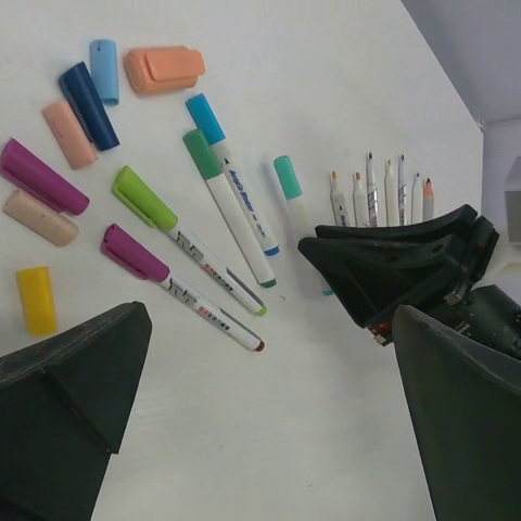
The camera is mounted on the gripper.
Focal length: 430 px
<question>Which direction and how far sideways to align the fingertips with the fat orange cap @ [164, 68] (inches)? Number only. Count right as positive.</question>
<answer>-2.4</answer>
<question>how much further does the gripper need to advance to be level with the fat orange cap @ [164, 68]
Use inches. Number only.</question>
<answer>5.8</answer>
